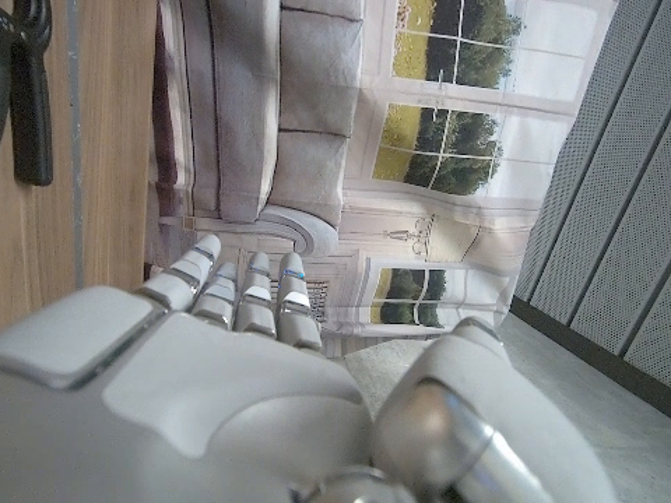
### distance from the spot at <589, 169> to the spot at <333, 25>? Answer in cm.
132.5 cm.

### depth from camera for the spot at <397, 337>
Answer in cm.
80.3 cm.

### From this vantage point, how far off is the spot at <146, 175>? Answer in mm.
580 mm.

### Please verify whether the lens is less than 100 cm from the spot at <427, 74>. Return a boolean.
True

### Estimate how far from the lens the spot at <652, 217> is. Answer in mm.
1165 mm.

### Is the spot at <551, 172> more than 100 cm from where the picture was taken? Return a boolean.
False

